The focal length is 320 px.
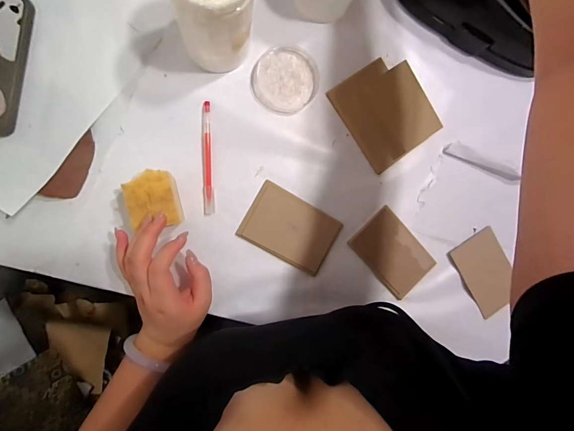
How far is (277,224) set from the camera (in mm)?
427

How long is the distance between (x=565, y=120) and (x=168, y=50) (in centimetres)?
41.2

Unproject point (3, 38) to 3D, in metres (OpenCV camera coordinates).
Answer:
(-0.324, -0.202, 0.362)

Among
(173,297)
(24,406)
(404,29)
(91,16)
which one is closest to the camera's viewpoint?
(173,297)

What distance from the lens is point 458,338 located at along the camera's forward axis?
0.460 m

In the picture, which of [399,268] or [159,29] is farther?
[399,268]

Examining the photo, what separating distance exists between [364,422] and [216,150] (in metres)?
0.333

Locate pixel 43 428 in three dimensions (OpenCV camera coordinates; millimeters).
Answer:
(-491, 430, 639)

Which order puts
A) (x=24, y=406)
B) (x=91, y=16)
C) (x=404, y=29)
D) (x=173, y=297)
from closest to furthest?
(x=173, y=297), (x=91, y=16), (x=404, y=29), (x=24, y=406)

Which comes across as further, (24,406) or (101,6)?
(24,406)

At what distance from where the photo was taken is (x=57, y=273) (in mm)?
393

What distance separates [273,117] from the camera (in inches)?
16.89

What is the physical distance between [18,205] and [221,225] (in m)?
0.231

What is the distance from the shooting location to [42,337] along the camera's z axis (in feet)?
2.161

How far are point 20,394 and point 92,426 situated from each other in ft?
1.309

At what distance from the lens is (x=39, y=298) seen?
0.671 meters

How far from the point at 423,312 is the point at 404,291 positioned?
40 mm

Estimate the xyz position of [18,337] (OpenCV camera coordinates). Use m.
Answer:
(-0.546, 0.248, 0.644)

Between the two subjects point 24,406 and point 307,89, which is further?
point 24,406

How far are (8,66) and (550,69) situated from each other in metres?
0.536

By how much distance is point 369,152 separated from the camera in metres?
0.446

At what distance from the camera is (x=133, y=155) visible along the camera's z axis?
39.7 cm

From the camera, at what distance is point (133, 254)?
0.336 metres
